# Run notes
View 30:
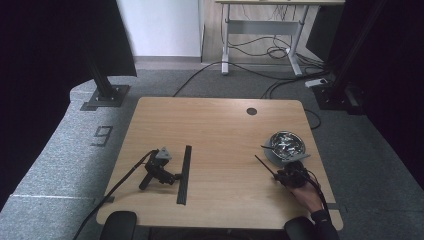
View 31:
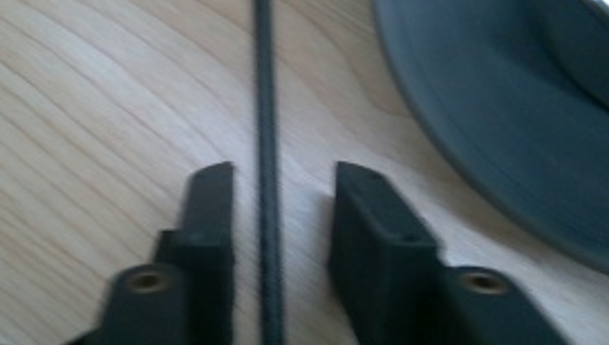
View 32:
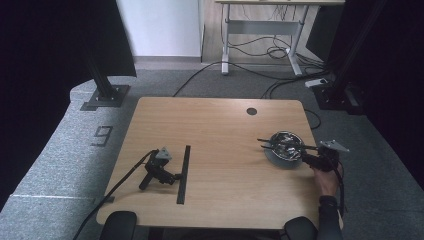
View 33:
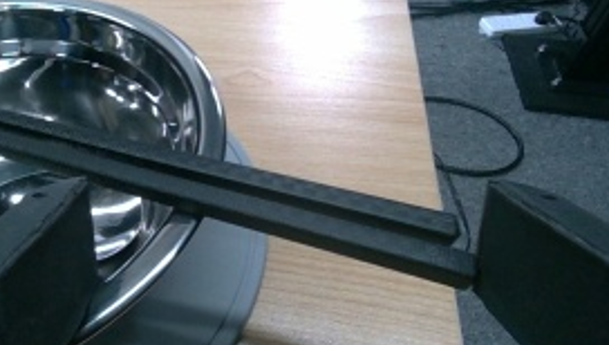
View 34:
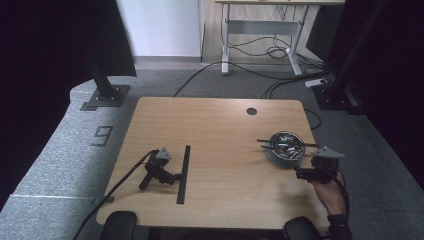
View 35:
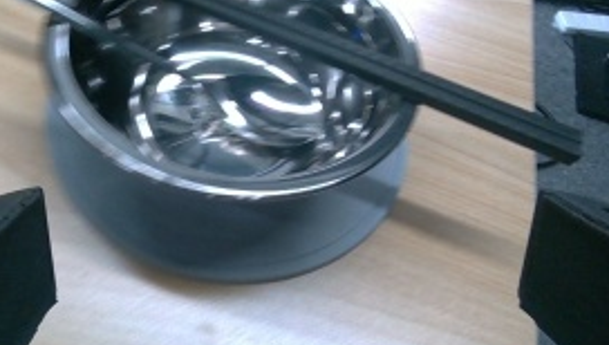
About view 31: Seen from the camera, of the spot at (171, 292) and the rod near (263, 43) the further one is the rod near (263, 43).
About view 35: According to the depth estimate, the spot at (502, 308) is 19.7 centimetres from the camera.
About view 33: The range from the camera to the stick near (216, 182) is 9.4 centimetres.
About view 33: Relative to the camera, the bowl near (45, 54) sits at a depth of 16.1 centimetres.
